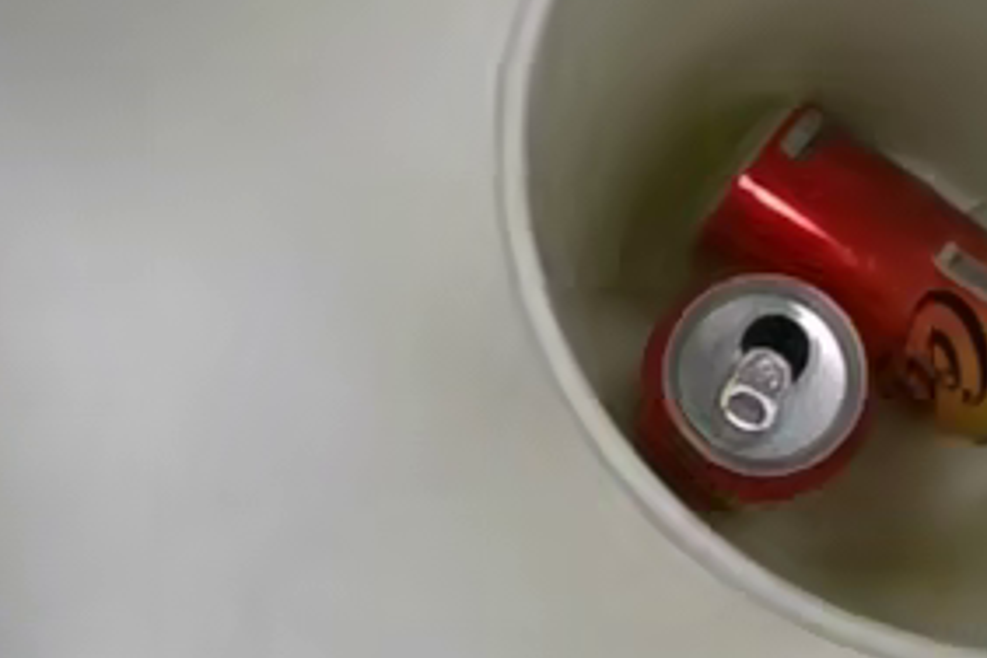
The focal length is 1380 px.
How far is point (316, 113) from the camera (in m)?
0.544
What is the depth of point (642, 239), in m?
0.466
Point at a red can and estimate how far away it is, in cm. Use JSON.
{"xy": [855, 358], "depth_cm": 36.4}
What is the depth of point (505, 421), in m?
0.511
